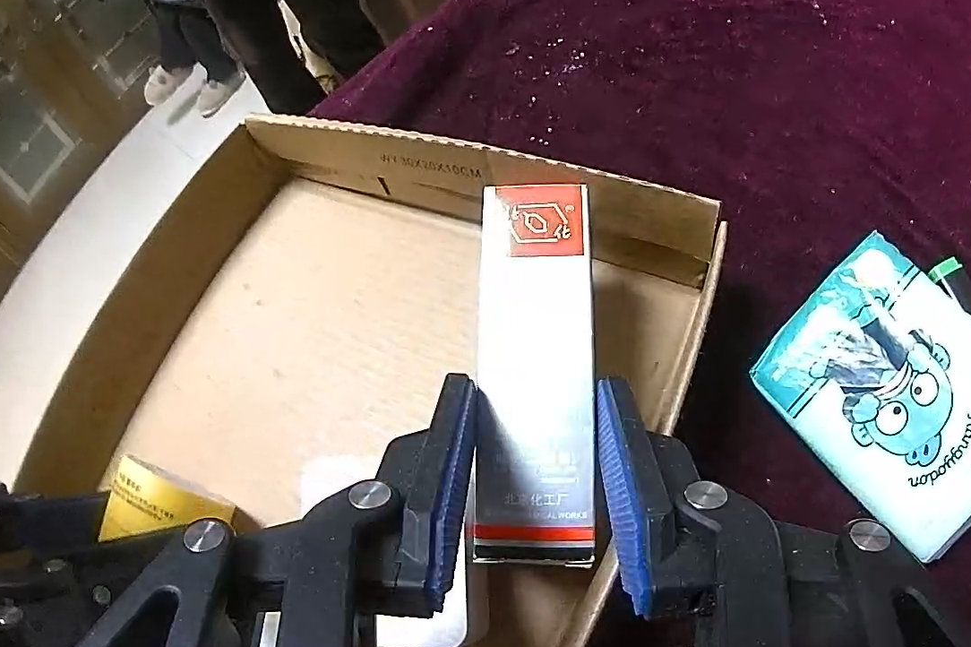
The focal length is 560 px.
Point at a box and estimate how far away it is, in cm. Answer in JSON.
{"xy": [537, 271], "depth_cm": 13.3}
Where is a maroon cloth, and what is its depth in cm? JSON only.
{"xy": [835, 70], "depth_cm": 20.9}
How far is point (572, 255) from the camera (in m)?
0.133
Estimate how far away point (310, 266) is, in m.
0.205
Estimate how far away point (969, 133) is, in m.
0.173
